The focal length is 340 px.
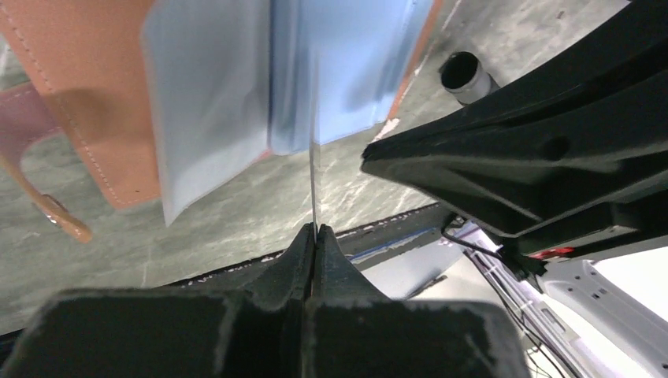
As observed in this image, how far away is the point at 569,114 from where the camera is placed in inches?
4.24

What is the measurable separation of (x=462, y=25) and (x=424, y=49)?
0.087 ft

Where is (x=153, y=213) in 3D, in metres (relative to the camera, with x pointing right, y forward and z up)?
(-0.091, 0.172, -0.012)

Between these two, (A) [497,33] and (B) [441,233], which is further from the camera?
(B) [441,233]

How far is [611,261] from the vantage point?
2.220ft

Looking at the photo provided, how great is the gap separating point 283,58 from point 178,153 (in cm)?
5.5

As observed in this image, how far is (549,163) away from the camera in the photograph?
109 mm

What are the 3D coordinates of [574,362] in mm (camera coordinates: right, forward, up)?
(533, 740, -378)

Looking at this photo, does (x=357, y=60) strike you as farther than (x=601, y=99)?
Yes

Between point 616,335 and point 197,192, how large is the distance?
18.18 inches

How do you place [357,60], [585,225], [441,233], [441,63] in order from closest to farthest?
[585,225]
[357,60]
[441,63]
[441,233]

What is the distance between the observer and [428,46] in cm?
18.8

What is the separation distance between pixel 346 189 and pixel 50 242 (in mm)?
182

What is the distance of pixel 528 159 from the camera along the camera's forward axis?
0.11 meters

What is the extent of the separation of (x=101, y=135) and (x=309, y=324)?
12.9cm

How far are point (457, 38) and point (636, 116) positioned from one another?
0.410 ft

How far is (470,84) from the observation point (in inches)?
7.85

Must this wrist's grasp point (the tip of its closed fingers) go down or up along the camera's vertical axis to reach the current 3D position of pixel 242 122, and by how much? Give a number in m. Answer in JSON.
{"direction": "up", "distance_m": 0.047}

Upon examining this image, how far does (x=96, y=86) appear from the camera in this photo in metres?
0.11

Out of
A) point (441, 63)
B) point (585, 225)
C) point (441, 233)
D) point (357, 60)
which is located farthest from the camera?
point (441, 233)

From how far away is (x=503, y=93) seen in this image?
5.03 inches

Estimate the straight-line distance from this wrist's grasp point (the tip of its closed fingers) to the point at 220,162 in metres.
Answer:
0.06

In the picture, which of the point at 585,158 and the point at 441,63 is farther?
the point at 441,63

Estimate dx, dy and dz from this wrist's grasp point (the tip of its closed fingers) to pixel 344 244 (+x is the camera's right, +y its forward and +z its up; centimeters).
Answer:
(1.8, 21.0, -3.9)

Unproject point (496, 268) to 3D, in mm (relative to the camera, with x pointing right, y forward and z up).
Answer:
(413, 854, -197)

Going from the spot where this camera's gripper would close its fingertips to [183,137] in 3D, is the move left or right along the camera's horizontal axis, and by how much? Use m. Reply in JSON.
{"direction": "left", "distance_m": 0.051}

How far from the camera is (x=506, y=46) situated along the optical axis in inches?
9.16
